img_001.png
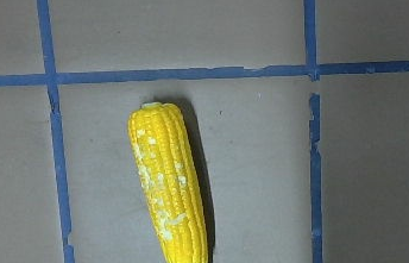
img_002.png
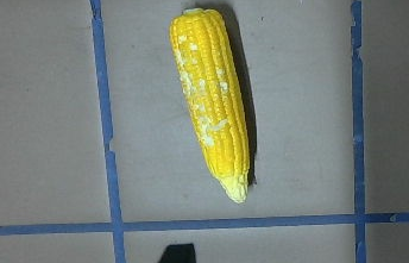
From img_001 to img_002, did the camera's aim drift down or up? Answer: down
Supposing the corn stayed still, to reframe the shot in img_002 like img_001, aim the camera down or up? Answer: up
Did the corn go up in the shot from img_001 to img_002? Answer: yes
